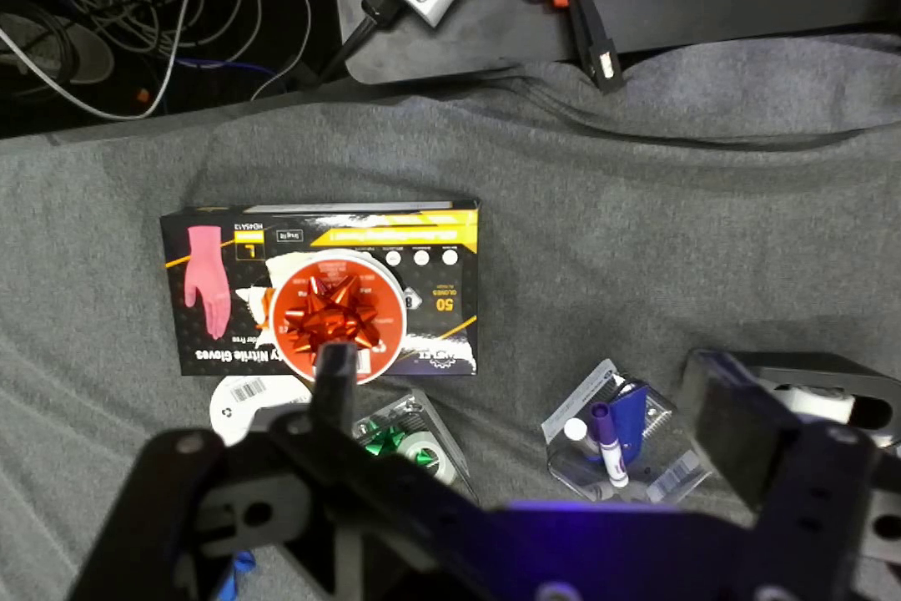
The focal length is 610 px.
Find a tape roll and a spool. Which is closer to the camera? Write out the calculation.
Tape roll: pixel (420, 443), depth ≈ 52.9 cm
Spool: pixel (338, 264), depth ≈ 42.9 cm
Compare the depths: 42.9 < 52.9
Closer: spool
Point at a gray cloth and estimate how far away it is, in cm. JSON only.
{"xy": [712, 209], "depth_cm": 48.6}
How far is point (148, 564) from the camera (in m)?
0.082
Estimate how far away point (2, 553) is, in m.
0.622
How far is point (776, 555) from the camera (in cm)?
7.5
